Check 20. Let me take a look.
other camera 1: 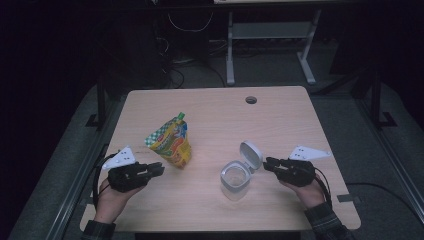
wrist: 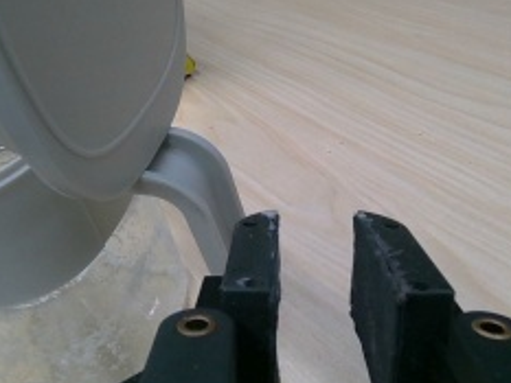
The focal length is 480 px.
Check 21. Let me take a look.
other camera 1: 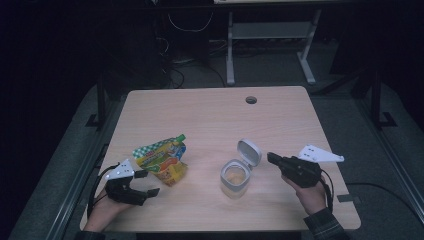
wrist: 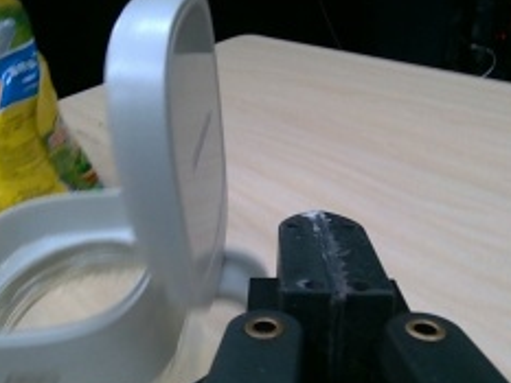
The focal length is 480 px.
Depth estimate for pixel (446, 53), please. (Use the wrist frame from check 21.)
The depth is 137.6 centimetres.

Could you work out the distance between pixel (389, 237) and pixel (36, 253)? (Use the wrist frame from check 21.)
Estimated: 21.0 centimetres.

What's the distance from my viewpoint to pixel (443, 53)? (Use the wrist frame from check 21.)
I'd estimate 137.4 centimetres.

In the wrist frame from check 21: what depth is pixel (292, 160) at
Depth: 40.6 centimetres.

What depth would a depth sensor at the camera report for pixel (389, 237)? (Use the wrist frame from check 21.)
I'd estimate 30.7 centimetres.

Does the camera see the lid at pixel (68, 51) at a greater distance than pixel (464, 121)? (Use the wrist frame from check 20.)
No

